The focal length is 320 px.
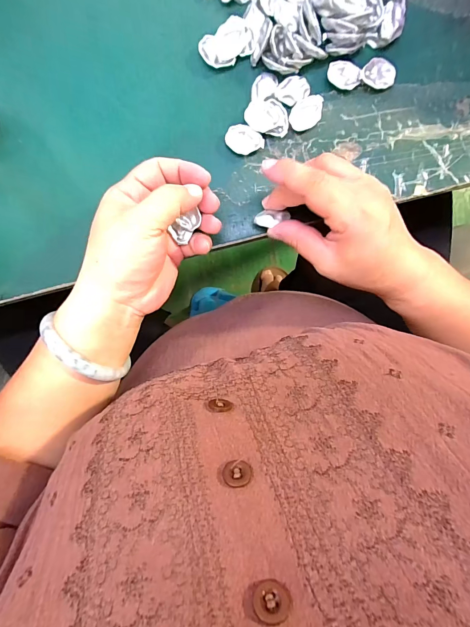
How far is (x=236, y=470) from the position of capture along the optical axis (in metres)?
0.145

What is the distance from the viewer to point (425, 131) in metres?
0.263

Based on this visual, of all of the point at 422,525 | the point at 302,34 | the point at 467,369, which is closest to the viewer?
the point at 422,525

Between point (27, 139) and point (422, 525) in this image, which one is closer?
point (422, 525)

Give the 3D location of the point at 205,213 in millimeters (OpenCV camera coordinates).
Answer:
(-22, -74, 239)

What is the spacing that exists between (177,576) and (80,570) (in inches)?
1.52

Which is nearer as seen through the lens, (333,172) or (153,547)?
(153,547)

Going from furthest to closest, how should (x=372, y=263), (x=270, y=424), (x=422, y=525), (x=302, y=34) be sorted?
(x=302, y=34) → (x=372, y=263) → (x=270, y=424) → (x=422, y=525)

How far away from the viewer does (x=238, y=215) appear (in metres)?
0.271

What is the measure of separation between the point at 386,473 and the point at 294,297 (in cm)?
20.1

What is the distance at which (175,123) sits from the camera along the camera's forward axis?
0.270 metres

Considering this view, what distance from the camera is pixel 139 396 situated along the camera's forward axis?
0.194 metres

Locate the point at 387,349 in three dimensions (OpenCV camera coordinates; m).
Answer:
(0.088, 0.021, 0.188)

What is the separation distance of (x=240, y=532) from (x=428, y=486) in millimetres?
77

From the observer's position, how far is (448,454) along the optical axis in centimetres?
13.5

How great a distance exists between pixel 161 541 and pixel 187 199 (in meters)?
0.185

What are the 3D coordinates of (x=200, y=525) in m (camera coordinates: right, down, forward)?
(-0.014, 0.085, 0.130)

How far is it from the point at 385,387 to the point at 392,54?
10.66 inches

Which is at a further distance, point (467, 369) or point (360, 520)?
point (467, 369)

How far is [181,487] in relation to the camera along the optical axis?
14.0 centimetres

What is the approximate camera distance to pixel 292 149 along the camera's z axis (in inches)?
10.48

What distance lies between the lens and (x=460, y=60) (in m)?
0.261

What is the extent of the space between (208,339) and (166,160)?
15.0 centimetres
